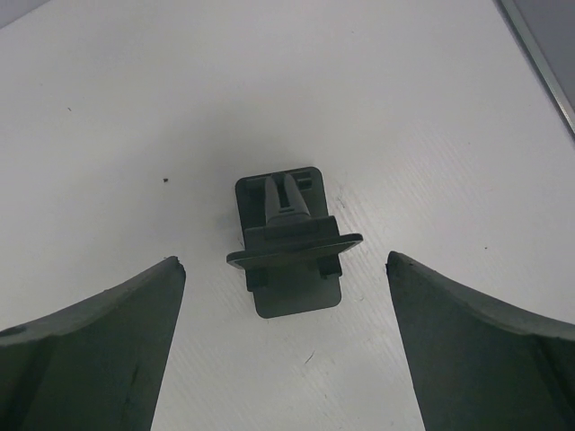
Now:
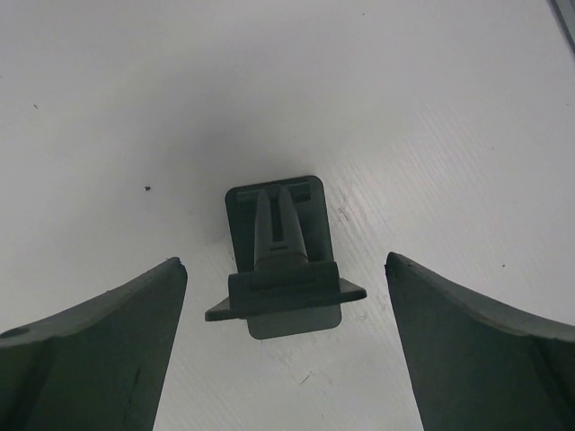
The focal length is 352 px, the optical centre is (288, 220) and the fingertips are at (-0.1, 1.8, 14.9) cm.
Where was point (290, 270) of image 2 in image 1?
[297, 223]
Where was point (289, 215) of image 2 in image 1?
[293, 190]
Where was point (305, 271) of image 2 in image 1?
[309, 224]
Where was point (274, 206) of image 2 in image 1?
[280, 187]
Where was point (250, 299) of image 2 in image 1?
[263, 244]
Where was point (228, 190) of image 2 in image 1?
[238, 180]
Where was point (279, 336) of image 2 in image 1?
[284, 315]
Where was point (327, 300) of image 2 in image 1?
[328, 240]
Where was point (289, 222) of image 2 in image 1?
[294, 194]
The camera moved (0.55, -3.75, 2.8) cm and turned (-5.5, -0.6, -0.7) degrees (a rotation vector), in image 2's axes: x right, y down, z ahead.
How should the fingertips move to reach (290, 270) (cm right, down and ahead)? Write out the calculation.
Same point in image 1: (297, 223)
Lens distortion: small
Corrected for the turn = (297, 223) rotated by (5.5, 0.6, 0.7) degrees = (301, 189)
Disparity in y = 189 - 270 = -81 px
Pixels from centre = 189 - 220 = -31 px
Depth = (focal length * move down - pixels from centre * move ahead) / disparity = (352 * (-3.75) - (-31) * 2.8) / (-81) = (-1320 - (-86.8)) / (-81) = -1233.2 / (-81) = 15.2 cm
Right of the camera = (x - centre x) * depth / focal length = (290 - 288) * 15.2 / 352 = 0.1 cm
Down from the camera = (y - centre y) * depth / focal length = (270 - 220) * 15.2 / 352 = 2.2 cm
Offset = (right, down, depth) - fingertips = (0.1, 2.2, 15.2) - (-0.1, 1.8, 14.9) = (0.2, 0.4, 0.3) cm
Would closing now pinch that exact spot? yes
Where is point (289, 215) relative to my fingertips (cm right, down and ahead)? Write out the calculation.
Same point in image 1: (293, 190)
Lens distortion: small
Corrected for the turn = (293, 190) rotated by (5.5, 0.6, 0.7) degrees = (297, 156)
Disparity in y = 156 - 215 = -59 px
Pixels from centre = 156 - 220 = -64 px
Depth = (focal length * move down - pixels from centre * move ahead) / disparity = (352 * (-3.75) - (-64) * 2.8) / (-59) = (-1320 - (-179.2)) / (-59) = -1140.8 / (-59) = 19.3 cm
Right of the camera = (x - centre x) * depth / focal length = (289 - 288) * 19.3 / 352 = 0.1 cm
Down from the camera = (y - centre y) * depth / focal length = (215 - 220) * 19.3 / 352 = -0.3 cm
Offset = (right, down, depth) - fingertips = (0.1, -0.3, 19.3) - (-0.1, 1.8, 14.9) = (0.2, -2.1, 4.4) cm
Would closing now pinch that exact spot? no
